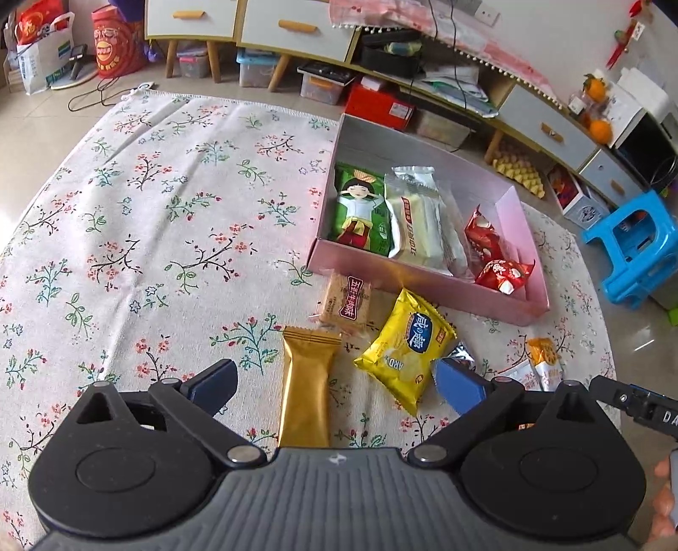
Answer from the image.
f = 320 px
In terms of distance to the camera, which is greater: the point at x=457, y=147 or the point at x=235, y=304? Answer in a sentence.

I'd go with the point at x=457, y=147.

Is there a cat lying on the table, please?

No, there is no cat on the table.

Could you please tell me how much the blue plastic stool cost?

I can't tell from a photo.

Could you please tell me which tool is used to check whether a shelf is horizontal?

A spirit level.

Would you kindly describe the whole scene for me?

A table with a floral cloth holds an open pink box with several packets inside, and more wrapped items lie in front of it. A dark gripper with two jaws reaches in from the bottom edge. Behind the table are a low cabinet with drawers, storage containers, bags and a blue stool.

I want to know how far the tan cracker packet at x=345, y=303 is from the floral cloth at x=147, y=212. Roughly is fine. Tell me briefly.

20 cm

Verify: the gold bar at x=307, y=390 has smaller depth from the camera than the pink box at x=423, y=288. (yes/no)

Yes.

How far is it from the gold bar at x=307, y=390 over to the point at x=231, y=356? Roughly is fine. Tell me briefly.

approx 6 cm

